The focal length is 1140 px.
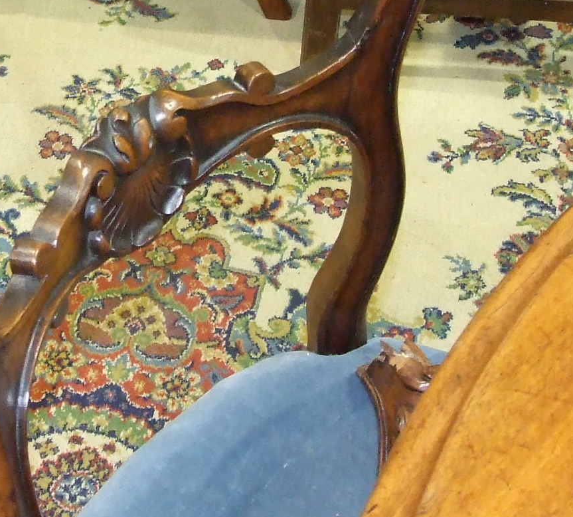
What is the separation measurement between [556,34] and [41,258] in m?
1.39

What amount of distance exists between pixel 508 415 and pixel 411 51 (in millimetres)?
1256

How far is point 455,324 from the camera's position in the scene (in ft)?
4.44

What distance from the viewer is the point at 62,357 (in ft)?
4.41

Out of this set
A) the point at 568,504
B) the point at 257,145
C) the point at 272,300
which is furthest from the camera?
the point at 272,300

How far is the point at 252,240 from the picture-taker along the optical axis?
1.46 metres

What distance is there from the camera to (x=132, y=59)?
1682mm

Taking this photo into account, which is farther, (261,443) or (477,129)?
(477,129)

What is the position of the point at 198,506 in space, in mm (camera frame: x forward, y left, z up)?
(691, 52, -147)

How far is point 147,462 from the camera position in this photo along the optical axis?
2.34 feet

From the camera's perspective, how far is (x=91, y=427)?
1.28 metres

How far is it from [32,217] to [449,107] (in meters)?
0.59

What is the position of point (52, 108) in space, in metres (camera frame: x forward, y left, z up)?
(1.62, 0.32, 0.20)

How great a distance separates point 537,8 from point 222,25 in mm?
491

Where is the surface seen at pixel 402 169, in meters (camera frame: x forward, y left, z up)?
(0.72, -0.07, 0.06)

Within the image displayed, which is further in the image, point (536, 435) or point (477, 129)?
point (477, 129)

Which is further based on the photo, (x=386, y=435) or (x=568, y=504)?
(x=386, y=435)

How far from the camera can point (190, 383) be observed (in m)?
1.32

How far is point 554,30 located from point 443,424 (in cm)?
136

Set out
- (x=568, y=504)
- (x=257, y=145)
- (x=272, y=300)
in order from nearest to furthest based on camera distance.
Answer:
(x=568, y=504) → (x=257, y=145) → (x=272, y=300)

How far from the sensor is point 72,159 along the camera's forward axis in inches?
19.8

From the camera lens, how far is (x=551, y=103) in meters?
1.62

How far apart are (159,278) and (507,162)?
0.49 m
